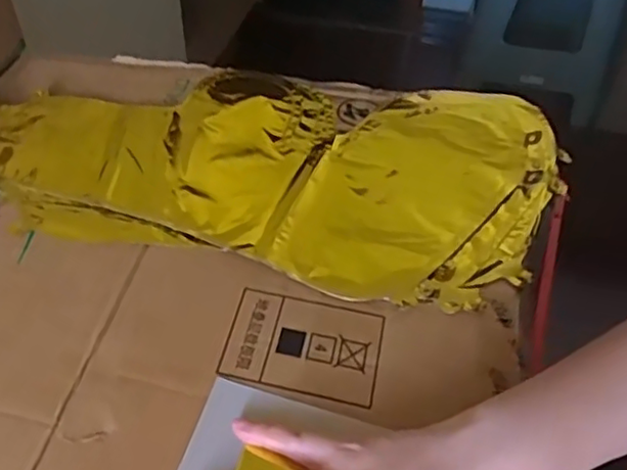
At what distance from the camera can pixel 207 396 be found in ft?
1.19

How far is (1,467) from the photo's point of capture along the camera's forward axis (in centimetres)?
32.2

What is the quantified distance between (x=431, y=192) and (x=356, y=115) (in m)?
0.11

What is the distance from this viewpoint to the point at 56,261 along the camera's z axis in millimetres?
417

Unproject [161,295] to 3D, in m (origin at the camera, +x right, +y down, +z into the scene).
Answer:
(-0.097, 0.039, 0.401)

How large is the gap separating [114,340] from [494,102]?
0.38 m

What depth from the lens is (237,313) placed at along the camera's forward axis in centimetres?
40.1

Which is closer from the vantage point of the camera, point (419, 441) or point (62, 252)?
point (419, 441)

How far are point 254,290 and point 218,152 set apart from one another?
0.14m

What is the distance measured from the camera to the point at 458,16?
256.1 cm

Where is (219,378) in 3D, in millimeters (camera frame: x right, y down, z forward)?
(-55, 83, 368)

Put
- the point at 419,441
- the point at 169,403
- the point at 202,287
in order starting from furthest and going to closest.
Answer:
1. the point at 202,287
2. the point at 169,403
3. the point at 419,441

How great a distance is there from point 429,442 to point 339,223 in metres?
0.19

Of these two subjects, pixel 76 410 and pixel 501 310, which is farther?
pixel 501 310

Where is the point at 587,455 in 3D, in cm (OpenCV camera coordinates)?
(13.2, 10.7, 32.6)

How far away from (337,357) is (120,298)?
0.14m

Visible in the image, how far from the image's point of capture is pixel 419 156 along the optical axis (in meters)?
0.51

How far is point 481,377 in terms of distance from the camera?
384mm

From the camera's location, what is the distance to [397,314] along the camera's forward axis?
0.41 metres

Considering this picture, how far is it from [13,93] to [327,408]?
439 millimetres

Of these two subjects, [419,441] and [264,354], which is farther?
[264,354]

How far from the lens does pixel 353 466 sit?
316 mm

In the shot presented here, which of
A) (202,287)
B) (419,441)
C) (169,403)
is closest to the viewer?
(419,441)
